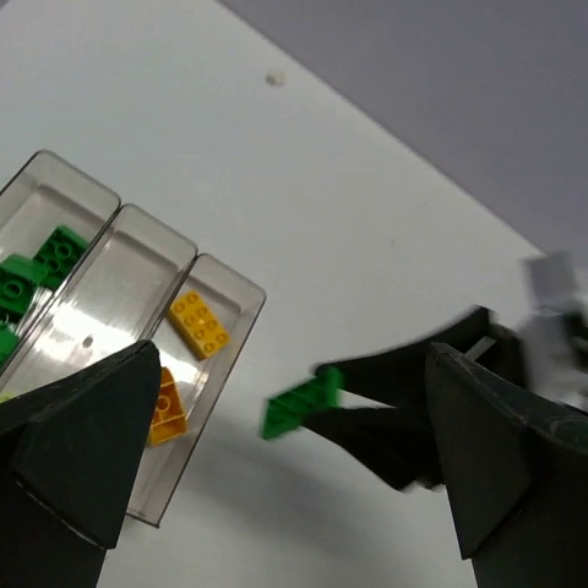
Prompt: To line the orange block at 168,422 up horizontally with the green lego at 315,395 in the image, which way should it slide, right or left?
Response: right

Prompt: From the camera's view, which side of the green lego at 315,395 faces away from the orange block at 168,422, right or left, so a sideways reach there won't hit the orange block at 168,422?
Response: right

